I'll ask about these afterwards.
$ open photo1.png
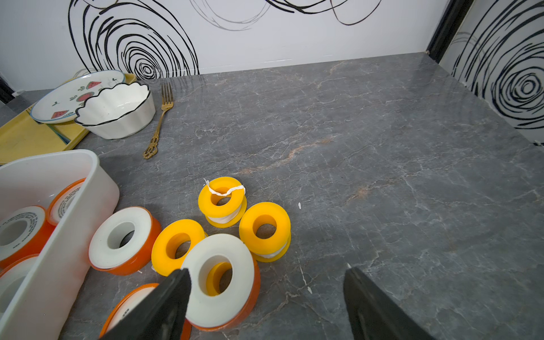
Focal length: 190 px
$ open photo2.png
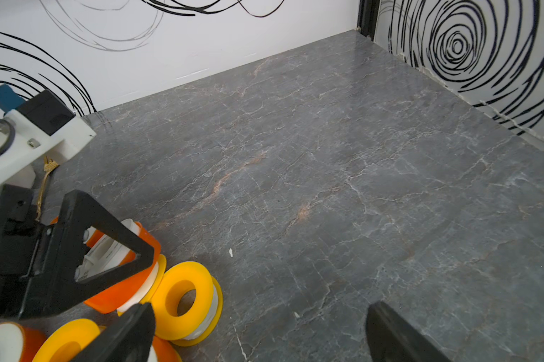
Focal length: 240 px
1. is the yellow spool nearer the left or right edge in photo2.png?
left
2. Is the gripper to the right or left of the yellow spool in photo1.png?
right
